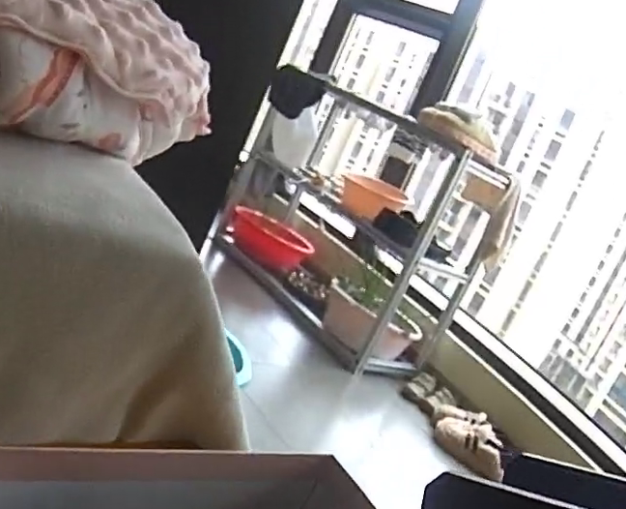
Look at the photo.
Input: In the actual world, the point at [167, 100] is how far from the point at [557, 369] (centimetres)?
Output: 210
Input: In the actual world, the point at [315, 333] is how far from the point at [344, 322] (centimetres)?
Output: 12
Input: In the actual world, the point at [278, 415] is how far from the point at [209, 407] (centimetres)?
Output: 135
Input: How much farther away does the point at [344, 322] sit than the point at [167, 100] (centimetres)?
Output: 183
Input: Guess how far the point at [209, 407] is from the lens. In centimetres, please.
Output: 40
Input: depth of the point at [315, 333]
In centimetres, please.
Output: 232
Input: Is the point at [371, 85] nearer than 650 centimetres to the camera or not? Reply YES or NO.
Output: YES
